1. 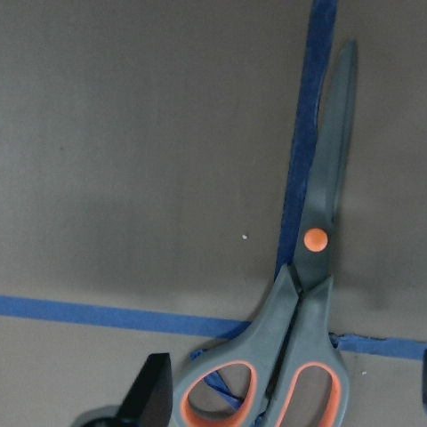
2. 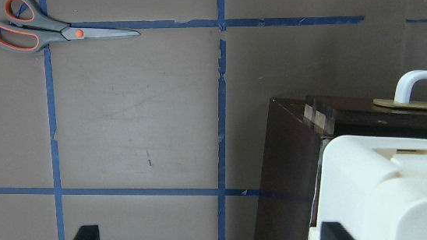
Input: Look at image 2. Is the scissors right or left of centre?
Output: Left.
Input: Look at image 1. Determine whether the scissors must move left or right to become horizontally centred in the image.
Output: Left.
